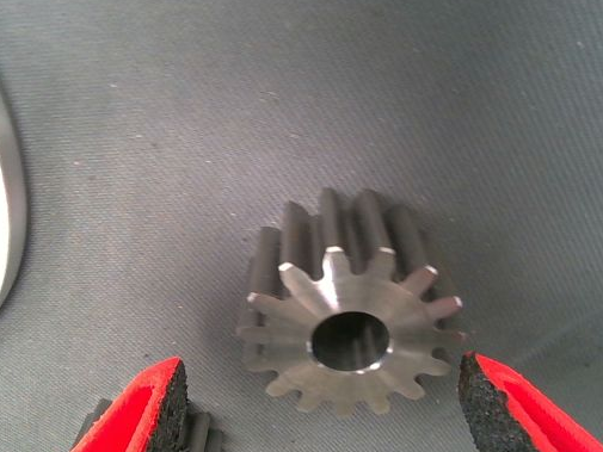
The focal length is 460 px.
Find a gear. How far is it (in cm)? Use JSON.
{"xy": [315, 266], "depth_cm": 8.1}
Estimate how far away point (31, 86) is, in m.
0.085
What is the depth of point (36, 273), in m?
0.108
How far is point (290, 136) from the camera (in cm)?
9.0
